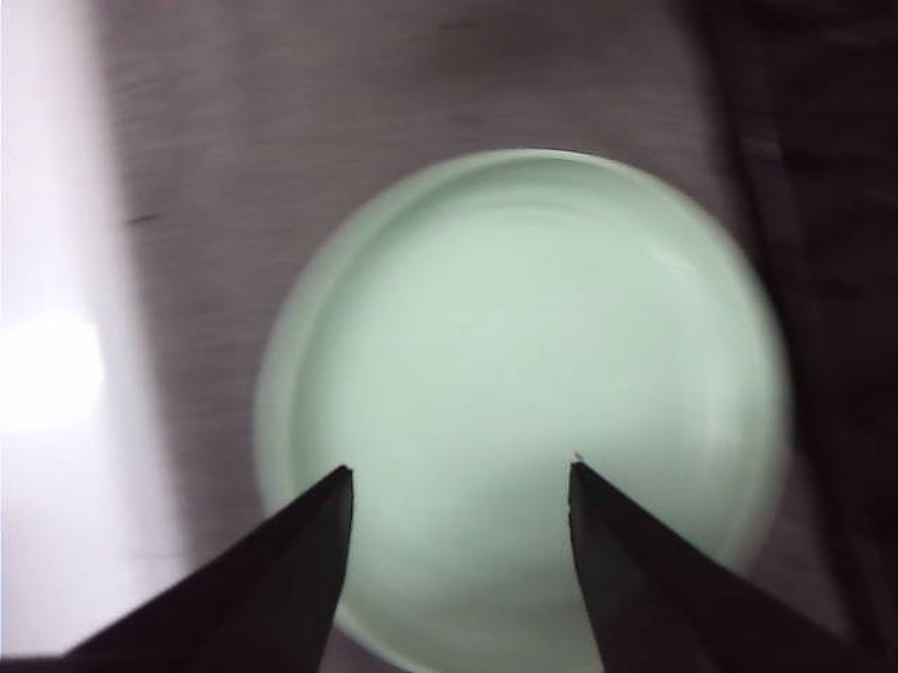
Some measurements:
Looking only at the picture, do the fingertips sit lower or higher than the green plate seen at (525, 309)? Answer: Lower.
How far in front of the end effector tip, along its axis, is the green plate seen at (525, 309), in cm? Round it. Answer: 15 centimetres.
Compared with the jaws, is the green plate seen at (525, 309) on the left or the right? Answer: Right.
